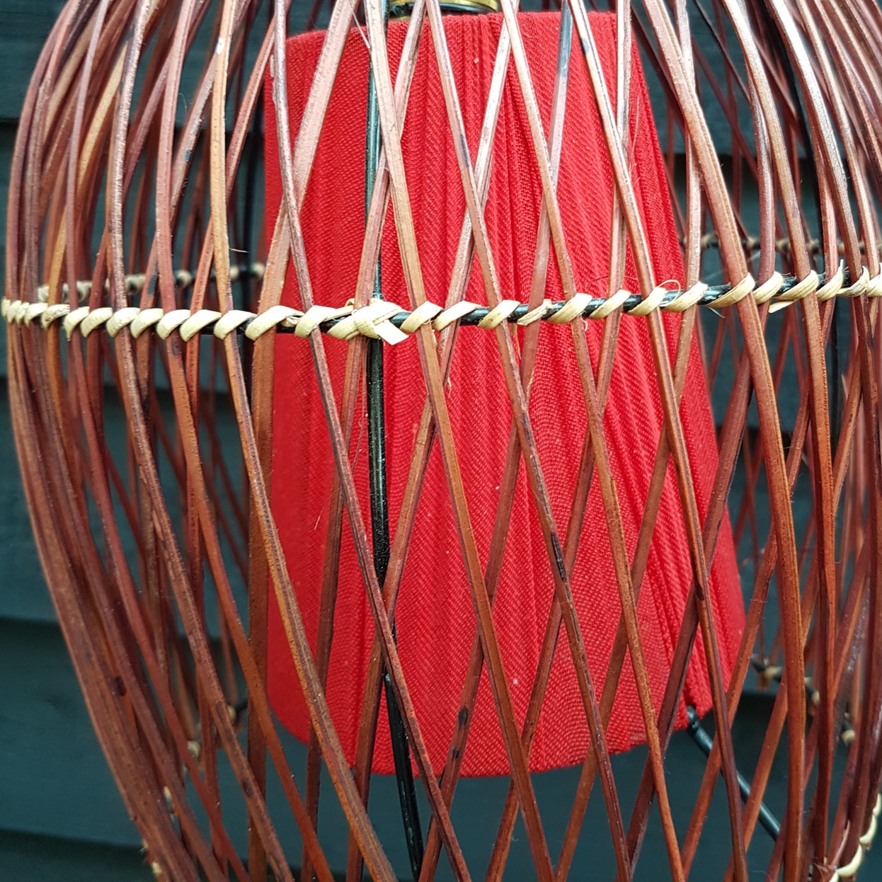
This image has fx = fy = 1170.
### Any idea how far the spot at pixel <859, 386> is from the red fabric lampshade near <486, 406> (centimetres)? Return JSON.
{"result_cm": 10.7}

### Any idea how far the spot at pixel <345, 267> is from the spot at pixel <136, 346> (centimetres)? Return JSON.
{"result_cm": 6.6}

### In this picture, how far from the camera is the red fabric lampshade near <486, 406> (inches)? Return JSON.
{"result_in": 13.6}

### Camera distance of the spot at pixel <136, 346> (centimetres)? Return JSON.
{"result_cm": 31.9}

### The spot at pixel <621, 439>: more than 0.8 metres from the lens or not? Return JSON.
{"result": false}

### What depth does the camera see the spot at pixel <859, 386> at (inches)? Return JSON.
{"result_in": 13.1}

